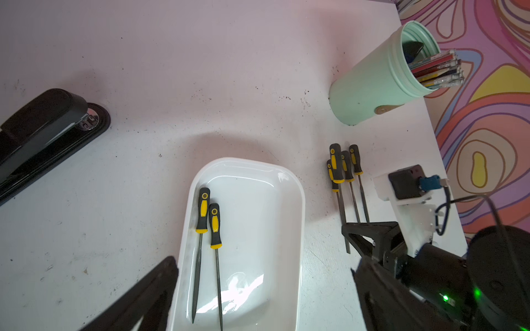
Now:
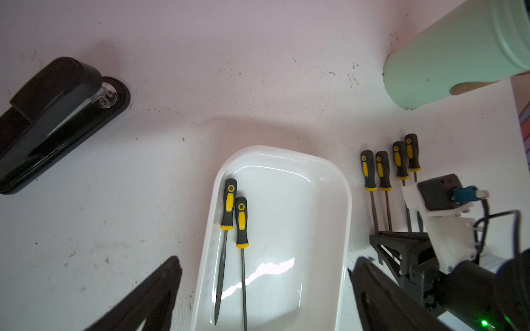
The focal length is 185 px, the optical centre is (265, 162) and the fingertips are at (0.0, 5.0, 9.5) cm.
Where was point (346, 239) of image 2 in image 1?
[302, 234]
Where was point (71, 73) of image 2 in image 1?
[62, 102]
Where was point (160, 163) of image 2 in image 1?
[138, 177]
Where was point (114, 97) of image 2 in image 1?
[95, 120]
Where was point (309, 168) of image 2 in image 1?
[273, 175]
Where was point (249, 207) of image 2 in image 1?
[221, 212]
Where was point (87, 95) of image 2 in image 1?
[73, 119]
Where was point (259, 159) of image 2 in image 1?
[229, 169]
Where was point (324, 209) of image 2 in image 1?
[286, 209]
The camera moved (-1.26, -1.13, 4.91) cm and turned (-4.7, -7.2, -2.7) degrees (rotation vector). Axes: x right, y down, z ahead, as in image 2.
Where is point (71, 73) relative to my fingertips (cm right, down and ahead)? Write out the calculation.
Match in image 1: (62, 102)
Lens distortion: small
With the camera's turn undone = (62, 102) rotated by (4.7, 7.2, 2.7) degrees = (105, 85)
Shift in x = 105 - 71 = 34 px
Pixels from centre = 105 - 265 = -160 px
Depth = (focal length * move right - pixels from centre * move ahead) / shift = (185 * (-1.26) - (-160) * 4.91) / 34 = (-233.1 - (-785.6)) / 34 = 552.5 / 34 = 16.2 cm
Right of the camera: about -17.0 cm
Down from the camera: about -7.4 cm
Offset = (right, down, depth) - fingertips = (-17.0, -7.4, 16.2) - (0.0, 5.0, 9.5) = (-17.0, -12.4, 6.7) cm
If I closed now, would that point be between the fingertips? no
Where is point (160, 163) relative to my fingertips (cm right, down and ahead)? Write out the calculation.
Match in image 1: (138, 177)
Lens distortion: small
With the camera's turn undone = (138, 177) rotated by (4.7, 7.2, 2.7) degrees = (170, 156)
Shift in x = 170 - 160 = 10 px
Pixels from centre = 170 - 265 = -95 px
Depth = (focal length * move right - pixels from centre * move ahead) / shift = (185 * (-1.26) - (-95) * 4.91) / 10 = (-233.1 - (-466.45)) / 10 = 233.35 / 10 = 23.3 cm
Right of the camera = (x - centre x) * depth / focal length = (160 - 265) * 23.3 / 185 = -13.2 cm
Down from the camera = (y - centre y) * depth / focal length = (163 - 162) * 23.3 / 185 = 0.1 cm
Offset = (right, down, depth) - fingertips = (-13.2, 0.1, 23.3) - (0.0, 5.0, 9.5) = (-13.2, -4.9, 13.8) cm
If I closed now, would that point be between the fingertips? no
